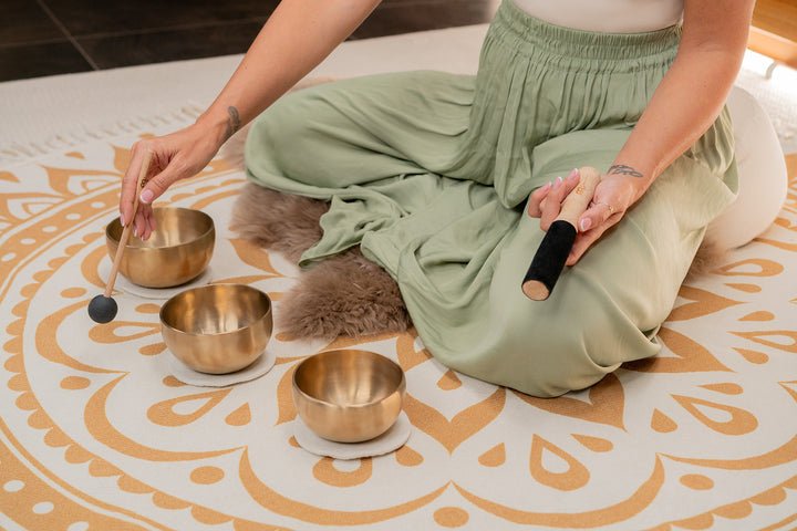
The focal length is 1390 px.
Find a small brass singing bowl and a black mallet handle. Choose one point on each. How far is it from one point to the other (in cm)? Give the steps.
Small brass singing bowl: pixel (217, 326), depth ≈ 154.8 cm
Black mallet handle: pixel (559, 239), depth ≈ 131.6 cm
Difference in the image plane ≈ 36.7 cm
Depth difference = 154.8 − 131.6 = 23.2 cm
Straight-line distance = √(difference in the image plane² + depth difference²) = √(36.7² + 23.2²) = 43.4 cm
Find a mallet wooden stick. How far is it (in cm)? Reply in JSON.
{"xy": [106, 301], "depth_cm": 149.1}
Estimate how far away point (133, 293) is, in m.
1.633
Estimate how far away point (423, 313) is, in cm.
155.5
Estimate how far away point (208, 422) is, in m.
1.427
